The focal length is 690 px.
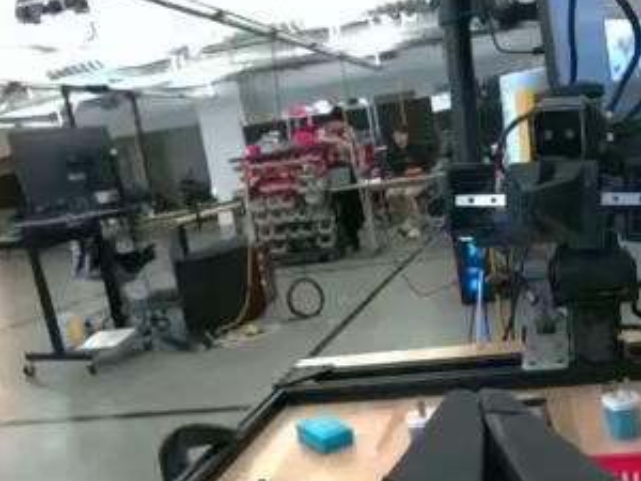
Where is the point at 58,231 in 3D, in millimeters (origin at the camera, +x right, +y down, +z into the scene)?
(-1360, -35, 3878)

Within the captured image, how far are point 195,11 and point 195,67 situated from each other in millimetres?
410

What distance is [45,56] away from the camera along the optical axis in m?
5.307

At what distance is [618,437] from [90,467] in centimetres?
265.4

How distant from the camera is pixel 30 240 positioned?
3.842 metres

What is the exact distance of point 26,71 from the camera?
5.326 m

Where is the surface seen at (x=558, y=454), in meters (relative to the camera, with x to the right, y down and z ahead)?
(0.028, 0.025, 0.076)

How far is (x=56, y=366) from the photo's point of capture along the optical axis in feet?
14.406

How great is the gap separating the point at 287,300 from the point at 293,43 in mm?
1871

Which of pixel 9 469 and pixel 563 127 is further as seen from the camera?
pixel 9 469

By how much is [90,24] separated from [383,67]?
81.91 inches

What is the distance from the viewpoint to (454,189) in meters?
0.606

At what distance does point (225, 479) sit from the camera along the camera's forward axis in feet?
2.132

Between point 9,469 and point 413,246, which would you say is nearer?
point 9,469

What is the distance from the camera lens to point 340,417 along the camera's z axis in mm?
744

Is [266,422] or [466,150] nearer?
[266,422]

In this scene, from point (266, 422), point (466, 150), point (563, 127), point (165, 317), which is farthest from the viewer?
point (165, 317)

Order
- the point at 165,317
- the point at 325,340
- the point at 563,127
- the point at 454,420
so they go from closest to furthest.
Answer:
1. the point at 454,420
2. the point at 563,127
3. the point at 325,340
4. the point at 165,317

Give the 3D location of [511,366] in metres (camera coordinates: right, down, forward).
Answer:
(0.221, 0.145, 0.769)

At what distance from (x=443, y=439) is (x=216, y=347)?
13.712 ft

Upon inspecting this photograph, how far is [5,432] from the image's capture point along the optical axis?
3.404 m

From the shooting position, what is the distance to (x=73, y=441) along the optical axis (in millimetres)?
3139

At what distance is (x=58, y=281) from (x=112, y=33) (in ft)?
6.279
